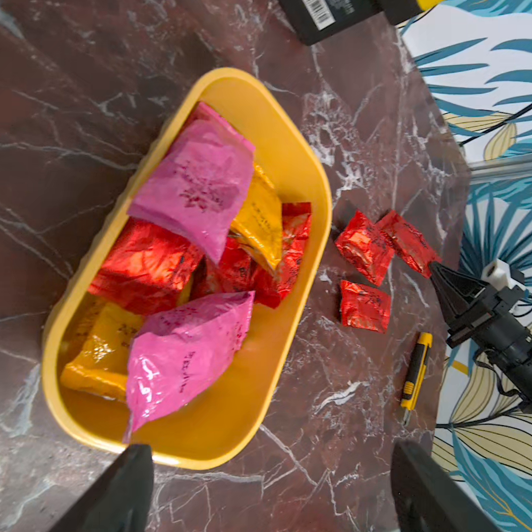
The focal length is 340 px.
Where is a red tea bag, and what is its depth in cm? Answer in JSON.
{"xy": [361, 244], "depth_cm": 43.3}
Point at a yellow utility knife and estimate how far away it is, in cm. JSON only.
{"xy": [419, 354], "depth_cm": 59.9}
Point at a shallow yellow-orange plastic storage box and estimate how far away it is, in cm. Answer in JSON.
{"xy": [199, 437], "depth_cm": 24.9}
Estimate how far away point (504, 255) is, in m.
0.767
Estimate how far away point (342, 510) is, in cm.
46.2
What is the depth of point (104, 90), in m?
0.239
